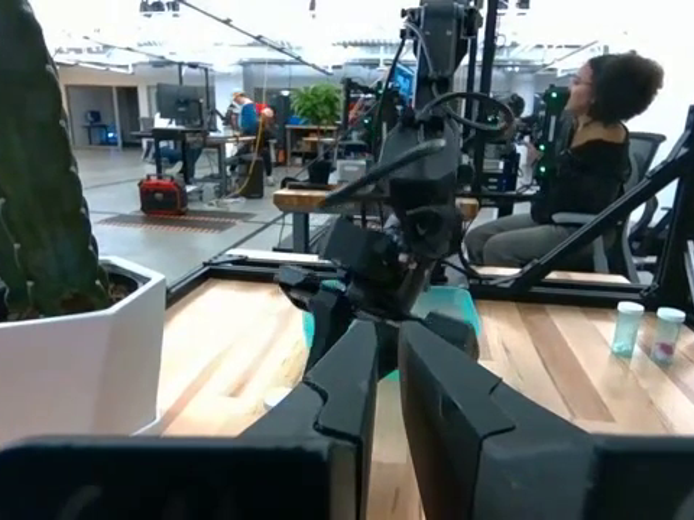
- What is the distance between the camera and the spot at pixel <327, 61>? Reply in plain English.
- From where the picture was taken, the spot at pixel <327, 61> is about 4.78 m away.
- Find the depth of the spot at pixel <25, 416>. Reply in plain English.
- The spot at pixel <25, 416> appears at a camera distance of 0.31 m.
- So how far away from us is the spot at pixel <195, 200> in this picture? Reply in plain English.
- In this image, the depth of the spot at pixel <195, 200> is roughly 5.54 m.
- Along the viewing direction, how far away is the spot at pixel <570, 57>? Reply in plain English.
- The spot at pixel <570, 57> lies at roughly 4.09 m from the camera.
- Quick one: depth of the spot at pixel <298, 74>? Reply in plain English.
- Looking through the camera, the spot at pixel <298, 74> is about 4.88 m away.
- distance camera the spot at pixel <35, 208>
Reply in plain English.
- In this image, the depth of the spot at pixel <35, 208> is roughly 0.30 m.
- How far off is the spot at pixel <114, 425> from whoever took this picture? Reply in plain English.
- The spot at pixel <114, 425> lies at roughly 0.34 m from the camera.
